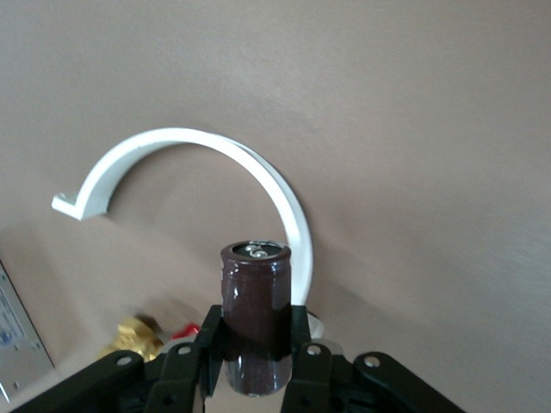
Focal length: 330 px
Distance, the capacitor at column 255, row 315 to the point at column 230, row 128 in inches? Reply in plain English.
Somewhere around 4.9 inches.
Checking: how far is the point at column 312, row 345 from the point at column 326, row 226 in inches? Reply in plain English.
Somewhere around 3.8 inches.
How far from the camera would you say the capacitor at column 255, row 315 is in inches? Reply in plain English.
5.3 inches.
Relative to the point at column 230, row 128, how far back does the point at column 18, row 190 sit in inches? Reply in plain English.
Around 2.0 inches, I think.
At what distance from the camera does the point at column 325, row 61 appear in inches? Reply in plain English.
Estimated at 7.6 inches.
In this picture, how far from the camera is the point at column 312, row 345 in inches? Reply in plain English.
That's 4.7 inches.
